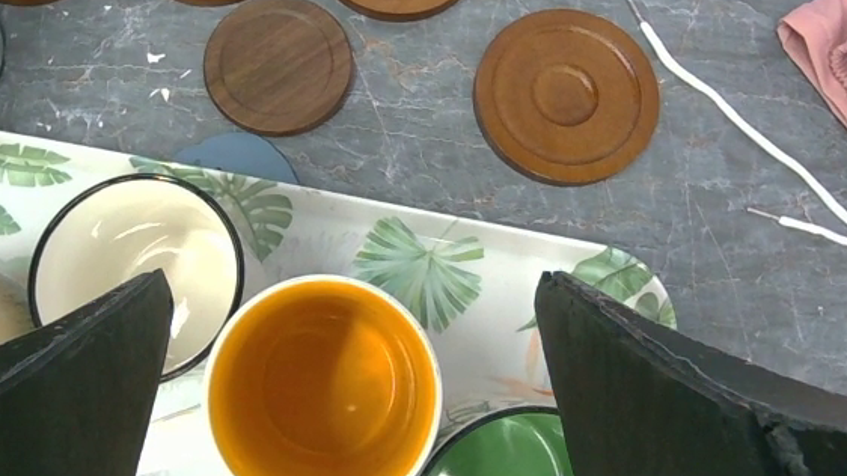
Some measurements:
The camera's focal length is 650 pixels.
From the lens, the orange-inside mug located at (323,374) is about 14 inches away.
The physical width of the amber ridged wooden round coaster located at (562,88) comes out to 4 inches.
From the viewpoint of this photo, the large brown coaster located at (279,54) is 15 inches away.
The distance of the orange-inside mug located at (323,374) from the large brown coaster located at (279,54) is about 7 inches.
